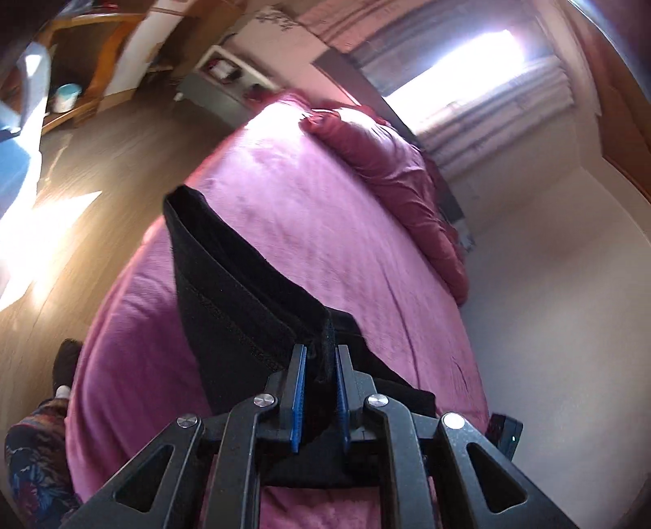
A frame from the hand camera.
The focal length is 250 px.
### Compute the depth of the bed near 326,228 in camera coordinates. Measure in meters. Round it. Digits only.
0.5

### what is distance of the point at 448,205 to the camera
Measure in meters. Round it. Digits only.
2.0

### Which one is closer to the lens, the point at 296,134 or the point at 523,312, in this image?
point at 296,134

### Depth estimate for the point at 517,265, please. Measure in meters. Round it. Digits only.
1.9

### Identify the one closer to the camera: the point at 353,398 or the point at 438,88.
point at 353,398

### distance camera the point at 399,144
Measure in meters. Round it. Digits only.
1.1

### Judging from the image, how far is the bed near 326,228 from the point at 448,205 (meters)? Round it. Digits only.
2.0

